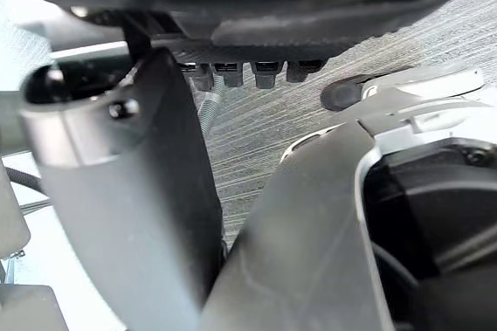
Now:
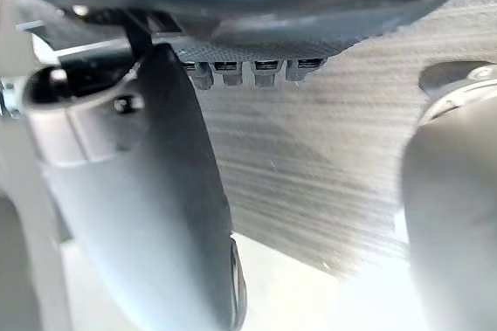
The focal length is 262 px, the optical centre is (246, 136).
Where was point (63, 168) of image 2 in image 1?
on the gripper
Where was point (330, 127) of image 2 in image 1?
hidden
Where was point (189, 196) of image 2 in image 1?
on the gripper
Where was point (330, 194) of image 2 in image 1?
hidden
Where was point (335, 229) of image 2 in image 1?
hidden
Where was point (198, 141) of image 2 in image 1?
on the gripper
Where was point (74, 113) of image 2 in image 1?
on the gripper
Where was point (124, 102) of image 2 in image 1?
on the gripper
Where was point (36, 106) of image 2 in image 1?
on the gripper
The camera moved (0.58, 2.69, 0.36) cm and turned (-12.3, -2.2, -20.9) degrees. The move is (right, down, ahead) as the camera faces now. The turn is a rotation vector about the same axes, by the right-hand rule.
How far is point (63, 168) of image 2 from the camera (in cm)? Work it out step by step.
In image 1: it moves with the camera, so can't triangulate
Depth ≈ 4.8 cm
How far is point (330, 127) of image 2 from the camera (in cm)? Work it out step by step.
In image 1: hidden, so can't triangulate
Depth ≈ 61.7 cm
